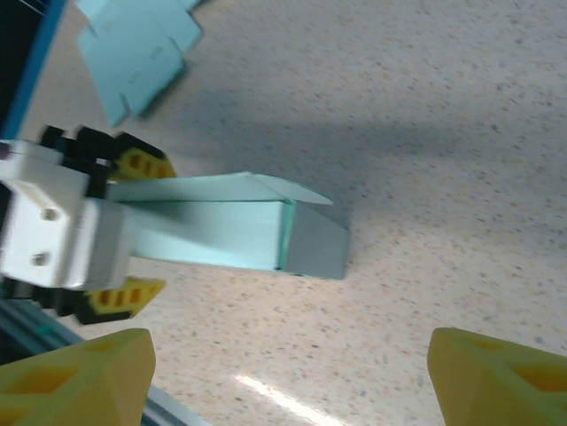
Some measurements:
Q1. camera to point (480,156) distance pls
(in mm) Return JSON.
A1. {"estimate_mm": 247}

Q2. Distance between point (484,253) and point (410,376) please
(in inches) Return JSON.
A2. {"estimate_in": 3.9}

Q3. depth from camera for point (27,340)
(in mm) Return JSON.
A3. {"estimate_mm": 450}

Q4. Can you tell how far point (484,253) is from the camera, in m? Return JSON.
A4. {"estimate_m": 0.233}

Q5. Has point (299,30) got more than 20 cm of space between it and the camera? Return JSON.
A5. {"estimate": true}

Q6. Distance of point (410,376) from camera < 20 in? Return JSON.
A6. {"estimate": true}

